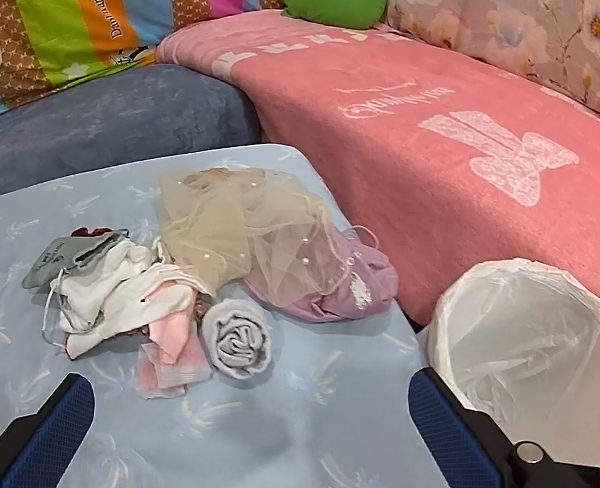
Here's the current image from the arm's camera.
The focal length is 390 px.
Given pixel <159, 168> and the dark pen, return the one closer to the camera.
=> No dark pen in view
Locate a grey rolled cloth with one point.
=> <238, 343>
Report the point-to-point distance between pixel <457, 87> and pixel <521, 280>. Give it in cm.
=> 50.1 centimetres
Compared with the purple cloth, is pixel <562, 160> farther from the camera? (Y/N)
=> Y
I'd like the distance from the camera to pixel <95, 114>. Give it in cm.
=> 70.5 centimetres
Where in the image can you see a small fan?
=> Not in frame
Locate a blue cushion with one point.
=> <93, 134>
